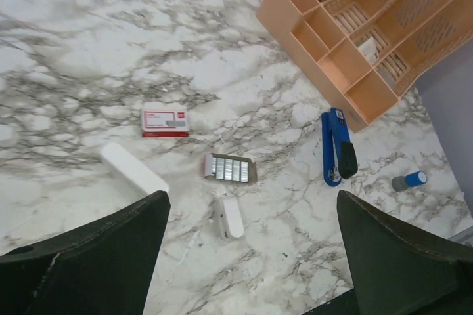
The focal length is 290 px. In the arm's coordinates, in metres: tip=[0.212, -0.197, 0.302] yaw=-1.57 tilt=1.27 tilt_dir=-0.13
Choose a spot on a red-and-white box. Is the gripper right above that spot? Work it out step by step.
Red-and-white box: pixel (163, 123)
Spot straight below the gripper: (175, 243)
Error right in the picture ~ -0.038 m
Error up in the picture ~ 0.170 m
Picture right, in the arm's axes = (cos(yaw), sin(yaw)) = (cos(-1.57), sin(-1.57)) = (0.001, -1.000)
Picture up, in the arm's axes = (-sin(yaw), cos(yaw)) = (1.000, 0.001)
Move = error right * picture right + error up * picture up = -0.038 * (0.001, -1.000) + 0.170 * (1.000, 0.001) = (0.170, 0.038) m
Goal = tip + move = (0.212, -0.197) + (0.170, 0.038) = (0.382, -0.159) m
Distance to move = sqrt(0.170**2 + 0.038**2) = 0.174 m
Lined up (within 0.02 m)? 0.174 >= 0.02, so no
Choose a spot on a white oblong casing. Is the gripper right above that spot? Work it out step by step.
White oblong casing: pixel (119, 160)
Spot straight below the gripper: (175, 243)
Error right in the picture ~ -0.085 m
Error up in the picture ~ 0.094 m
Picture right, in the arm's axes = (cos(yaw), sin(yaw)) = (cos(-1.57), sin(-1.57)) = (0.001, -1.000)
Picture up, in the arm's axes = (-sin(yaw), cos(yaw)) = (1.000, 0.001)
Move = error right * picture right + error up * picture up = -0.085 * (0.001, -1.000) + 0.094 * (1.000, 0.001) = (0.094, 0.085) m
Goal = tip + move = (0.212, -0.197) + (0.094, 0.085) = (0.306, -0.112) m
Distance to move = sqrt(0.094**2 + 0.085**2) = 0.127 m
Lined up (within 0.02 m)? 0.127 >= 0.02, so no
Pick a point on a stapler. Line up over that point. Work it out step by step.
Stapler: pixel (341, 167)
Spot straight below the gripper: (175, 243)
Error right in the picture ~ 0.260 m
Error up in the picture ~ 0.134 m
Picture right, in the arm's axes = (cos(yaw), sin(yaw)) = (cos(-1.57), sin(-1.57)) = (0.001, -1.000)
Picture up, in the arm's axes = (-sin(yaw), cos(yaw)) = (1.000, 0.001)
Move = error right * picture right + error up * picture up = 0.260 * (0.001, -1.000) + 0.134 * (1.000, 0.001) = (0.134, -0.260) m
Goal = tip + move = (0.212, -0.197) + (0.134, -0.260) = (0.346, -0.457) m
Distance to move = sqrt(0.134**2 + (-0.260)**2) = 0.292 m
Lined up before moving (within 0.02 m)? 0.292 >= 0.02, so no
